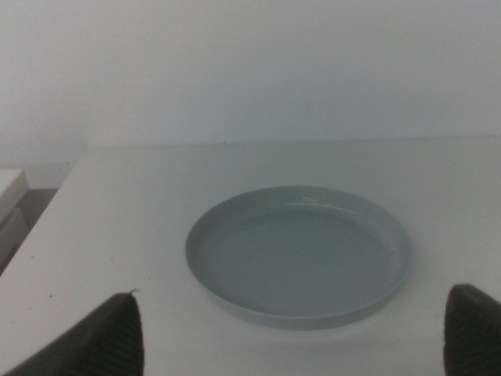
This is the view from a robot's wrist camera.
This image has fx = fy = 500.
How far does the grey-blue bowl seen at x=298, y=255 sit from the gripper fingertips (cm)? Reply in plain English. From the end effector fingertips to the grey-blue bowl it is 30.0cm.
